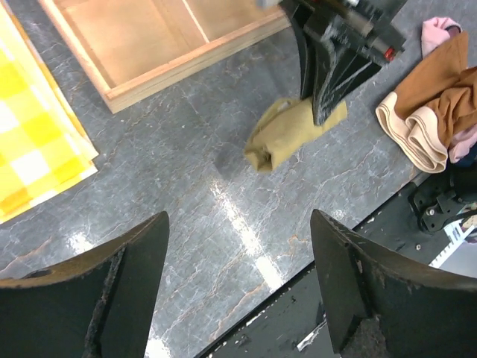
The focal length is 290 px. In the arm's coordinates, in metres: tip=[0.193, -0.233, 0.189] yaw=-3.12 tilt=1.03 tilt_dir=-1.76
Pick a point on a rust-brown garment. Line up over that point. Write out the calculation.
Rust-brown garment: at (431, 106)
Going straight down, the gripper lands at: (186, 216)
Offset right in the image ≈ 0.336 m
Offset up in the image ≈ 0.152 m
Image right, in the arm's axes = (cos(yaw), sin(yaw)) = (cos(-3.12), sin(-3.12)) = (-1.000, -0.022)
Image up, in the arm's axes = (-sin(yaw), cos(yaw)) = (0.022, -1.000)
Move = offset right × image right + offset up × image up = 0.336 × (-1.000, -0.022) + 0.152 × (0.022, -1.000) = (-0.333, -0.159) m
Target = tip + move = (0.193, -0.233) + (-0.333, -0.159) = (-0.140, -0.392) m
Distance to move = √((-0.333)² + (-0.159)²) = 0.369 m
Already lined up (within 0.02 m)? 0.369 ≥ 0.02, so no
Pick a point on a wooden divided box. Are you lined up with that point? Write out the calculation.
Wooden divided box: at (135, 48)
Going straight down, the gripper lands at: (186, 216)
Offset right in the image ≈ -0.060 m
Offset up in the image ≈ 0.177 m
Image right, in the arm's axes = (cos(yaw), sin(yaw)) = (cos(-3.12), sin(-3.12)) = (-1.000, -0.022)
Image up, in the arm's axes = (-sin(yaw), cos(yaw)) = (0.022, -1.000)
Move = offset right × image right + offset up × image up = -0.060 × (-1.000, -0.022) + 0.177 × (0.022, -1.000) = (0.064, -0.176) m
Target = tip + move = (0.193, -0.233) + (0.064, -0.176) = (0.257, -0.409) m
Distance to move = √(0.064² + (-0.176)²) = 0.187 m
Lined up (within 0.02 m)? 0.187 ≥ 0.02, so no
